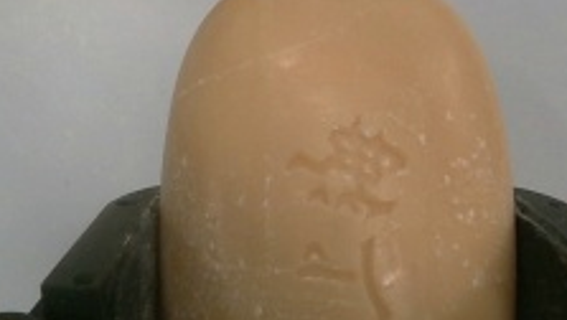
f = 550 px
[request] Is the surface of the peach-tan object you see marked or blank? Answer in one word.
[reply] Marked
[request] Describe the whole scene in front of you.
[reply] A smooth, peach-tan object with a rounded end, resembling a bar of soap, fills the middle of the view, with character-like marks pressed into its surface and pale specks and scratches on it. Dark gripper parts show on either side of it. The background is a plain pale grey surface.
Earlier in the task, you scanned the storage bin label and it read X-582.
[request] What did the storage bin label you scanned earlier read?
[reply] X-582
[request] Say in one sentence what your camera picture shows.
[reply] It shows a close-up of a peach-tan, rounded object that looks like a bar of soap with engraved marks, between dark gripper parts against a plain grey background.
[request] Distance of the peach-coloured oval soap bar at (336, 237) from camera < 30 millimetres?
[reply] no
